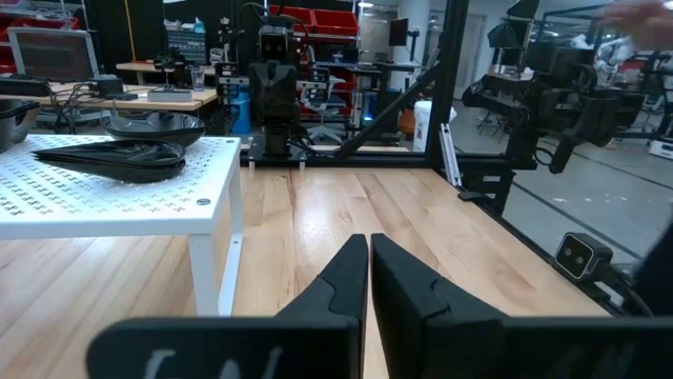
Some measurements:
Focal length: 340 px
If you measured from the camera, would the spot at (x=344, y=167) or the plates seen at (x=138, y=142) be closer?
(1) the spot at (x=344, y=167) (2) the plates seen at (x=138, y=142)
(2)
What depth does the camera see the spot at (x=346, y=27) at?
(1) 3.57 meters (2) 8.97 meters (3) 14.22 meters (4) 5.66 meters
(1)
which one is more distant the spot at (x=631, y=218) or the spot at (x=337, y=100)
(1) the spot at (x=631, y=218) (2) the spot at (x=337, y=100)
(2)
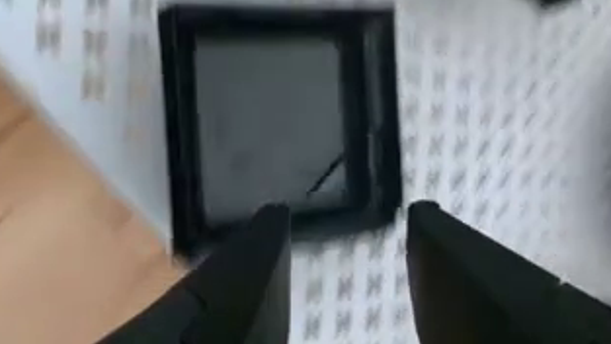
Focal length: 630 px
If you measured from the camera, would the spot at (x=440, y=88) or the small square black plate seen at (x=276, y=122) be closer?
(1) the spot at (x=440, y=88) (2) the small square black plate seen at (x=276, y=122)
(2)
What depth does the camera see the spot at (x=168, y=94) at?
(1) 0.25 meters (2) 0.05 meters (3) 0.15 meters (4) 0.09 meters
(3)
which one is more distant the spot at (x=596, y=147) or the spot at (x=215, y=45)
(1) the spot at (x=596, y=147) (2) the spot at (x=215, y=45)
(1)
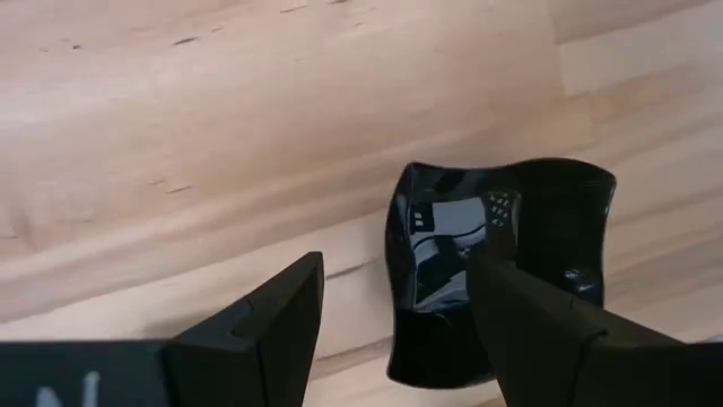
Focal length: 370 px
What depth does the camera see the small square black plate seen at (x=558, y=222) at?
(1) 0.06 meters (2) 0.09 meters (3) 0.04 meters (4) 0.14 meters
(4)
